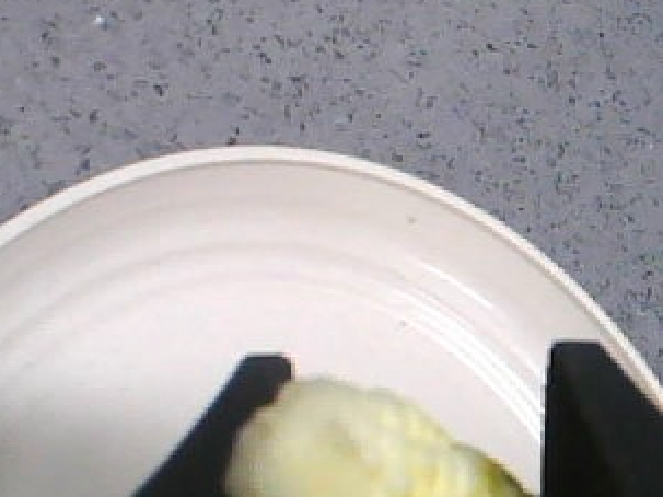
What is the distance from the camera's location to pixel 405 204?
248 millimetres

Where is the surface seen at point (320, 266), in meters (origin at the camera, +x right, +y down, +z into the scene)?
(-0.002, 0.004, 0.243)

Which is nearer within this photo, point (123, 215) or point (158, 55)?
point (123, 215)

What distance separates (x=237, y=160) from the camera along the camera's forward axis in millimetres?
225

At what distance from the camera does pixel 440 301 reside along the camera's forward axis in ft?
0.834

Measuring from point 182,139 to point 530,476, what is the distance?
0.365 ft

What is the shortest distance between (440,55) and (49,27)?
0.113 meters

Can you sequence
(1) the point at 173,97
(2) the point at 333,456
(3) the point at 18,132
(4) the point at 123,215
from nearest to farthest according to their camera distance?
(2) the point at 333,456 → (4) the point at 123,215 → (3) the point at 18,132 → (1) the point at 173,97

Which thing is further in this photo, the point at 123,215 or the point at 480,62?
the point at 480,62

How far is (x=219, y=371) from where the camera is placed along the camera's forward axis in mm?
226

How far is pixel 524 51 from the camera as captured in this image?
33.0 centimetres

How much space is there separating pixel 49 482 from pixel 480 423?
9.5cm

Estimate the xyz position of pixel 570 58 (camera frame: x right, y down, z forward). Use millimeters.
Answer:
(76, -61, 341)

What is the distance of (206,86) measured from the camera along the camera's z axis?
0.866 feet

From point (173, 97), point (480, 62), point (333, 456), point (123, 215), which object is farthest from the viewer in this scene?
point (480, 62)

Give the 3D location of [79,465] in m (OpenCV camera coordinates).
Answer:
(-0.045, 0.038, 0.205)

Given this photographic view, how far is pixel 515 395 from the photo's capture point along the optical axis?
25.4 centimetres

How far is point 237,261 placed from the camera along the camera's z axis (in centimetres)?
23.2

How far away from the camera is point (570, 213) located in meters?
0.310

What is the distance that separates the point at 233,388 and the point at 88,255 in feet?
0.360

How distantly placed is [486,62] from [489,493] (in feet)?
0.796

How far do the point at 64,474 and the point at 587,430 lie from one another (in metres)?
0.131
